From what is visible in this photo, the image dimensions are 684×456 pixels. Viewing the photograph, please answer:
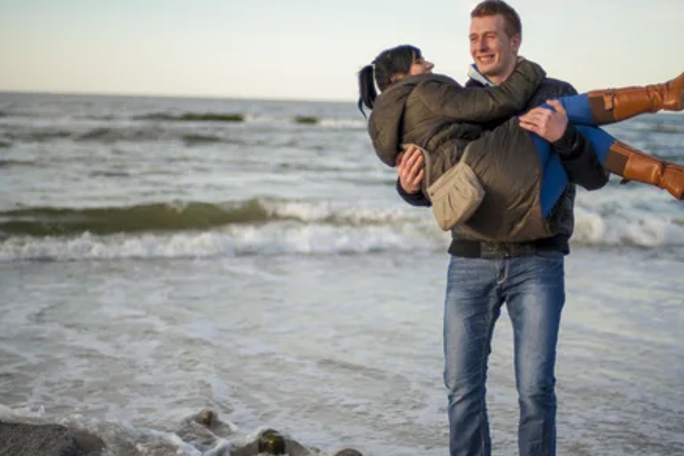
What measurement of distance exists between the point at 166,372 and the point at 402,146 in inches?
150

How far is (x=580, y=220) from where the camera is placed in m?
15.3

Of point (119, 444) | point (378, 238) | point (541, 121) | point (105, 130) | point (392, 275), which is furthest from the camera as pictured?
point (105, 130)

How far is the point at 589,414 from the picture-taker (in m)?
5.87

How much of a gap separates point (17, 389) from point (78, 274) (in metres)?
4.85

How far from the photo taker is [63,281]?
10518mm

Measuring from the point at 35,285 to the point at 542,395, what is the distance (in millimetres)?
7980

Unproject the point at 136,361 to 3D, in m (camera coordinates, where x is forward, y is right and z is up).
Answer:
(7.13, -1.68, -1.09)

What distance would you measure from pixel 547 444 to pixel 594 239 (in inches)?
457

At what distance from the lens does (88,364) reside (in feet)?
23.0

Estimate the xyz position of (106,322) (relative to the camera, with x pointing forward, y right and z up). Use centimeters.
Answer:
(841, -226, -91)

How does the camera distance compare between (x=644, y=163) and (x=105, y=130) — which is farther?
(x=105, y=130)

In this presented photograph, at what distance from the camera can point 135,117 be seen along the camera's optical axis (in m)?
48.9

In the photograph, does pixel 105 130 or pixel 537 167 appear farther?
pixel 105 130

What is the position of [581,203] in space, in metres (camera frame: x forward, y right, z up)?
(19.24, 5.37, 0.54)

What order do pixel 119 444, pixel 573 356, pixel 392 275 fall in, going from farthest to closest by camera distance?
pixel 392 275
pixel 573 356
pixel 119 444

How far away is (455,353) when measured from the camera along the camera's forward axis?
3.81m

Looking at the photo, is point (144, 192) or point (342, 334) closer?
point (342, 334)

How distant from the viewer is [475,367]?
150 inches

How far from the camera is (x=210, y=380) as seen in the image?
6665mm

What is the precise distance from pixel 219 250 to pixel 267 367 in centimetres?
619

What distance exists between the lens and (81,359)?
7.12 metres

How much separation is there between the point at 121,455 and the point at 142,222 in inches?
429
